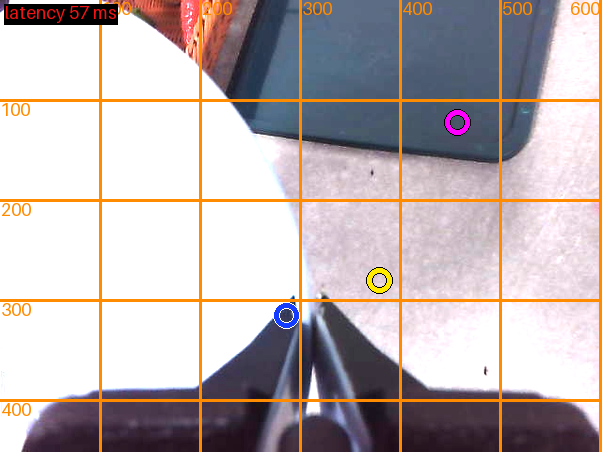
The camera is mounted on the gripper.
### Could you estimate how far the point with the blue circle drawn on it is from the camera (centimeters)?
About 11.2 centimeters

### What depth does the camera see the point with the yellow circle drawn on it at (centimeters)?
About 32.1 centimeters

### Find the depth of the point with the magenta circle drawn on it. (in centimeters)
About 33.0 centimeters

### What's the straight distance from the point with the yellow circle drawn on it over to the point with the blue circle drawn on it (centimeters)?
About 21.8 centimeters

